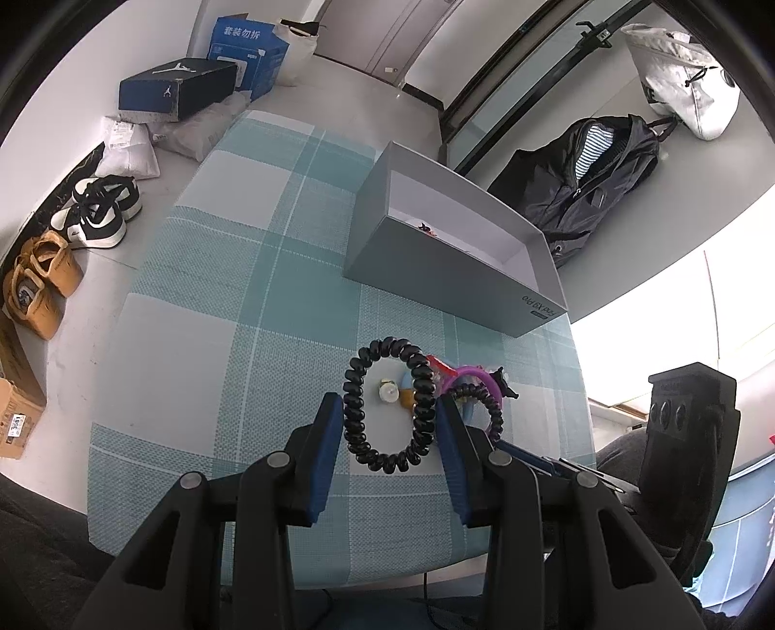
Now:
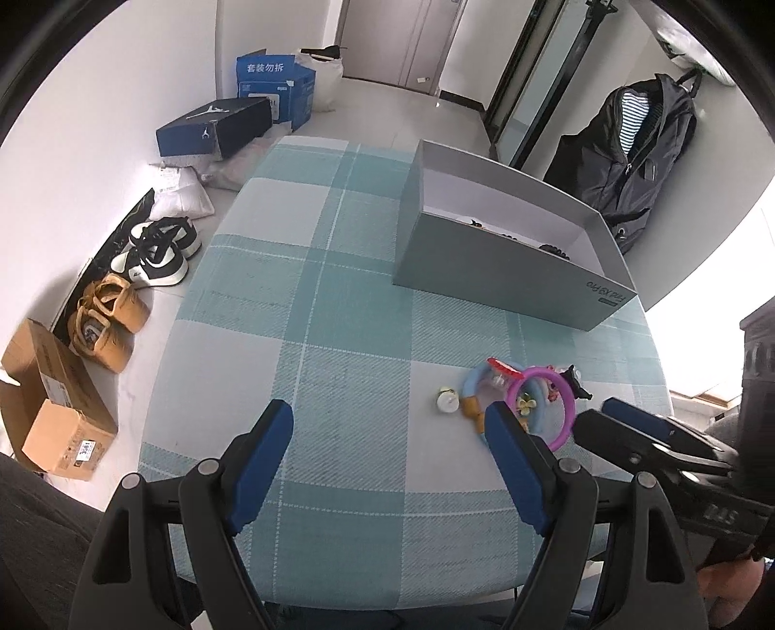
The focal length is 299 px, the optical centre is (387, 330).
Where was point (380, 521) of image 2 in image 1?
[329, 502]
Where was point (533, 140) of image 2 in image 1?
[486, 147]
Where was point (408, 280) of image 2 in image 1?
[358, 275]
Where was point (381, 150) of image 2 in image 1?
[344, 141]
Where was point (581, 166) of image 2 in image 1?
[531, 182]
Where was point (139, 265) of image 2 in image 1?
[79, 224]
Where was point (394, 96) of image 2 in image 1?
[358, 81]
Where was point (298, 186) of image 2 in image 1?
[261, 166]
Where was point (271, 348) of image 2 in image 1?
[225, 330]
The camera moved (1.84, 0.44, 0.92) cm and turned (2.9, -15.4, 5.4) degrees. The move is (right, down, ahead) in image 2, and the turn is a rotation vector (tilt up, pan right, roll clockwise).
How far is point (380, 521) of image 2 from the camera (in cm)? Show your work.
Match in image 1: (329, 502)
Lens distortion: too large to triangulate
Estimated depth ≈ 12.7 cm
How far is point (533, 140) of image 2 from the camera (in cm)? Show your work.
Match in image 1: (486, 147)
Lens distortion: too large to triangulate
Estimated depth ≈ 77.3 cm
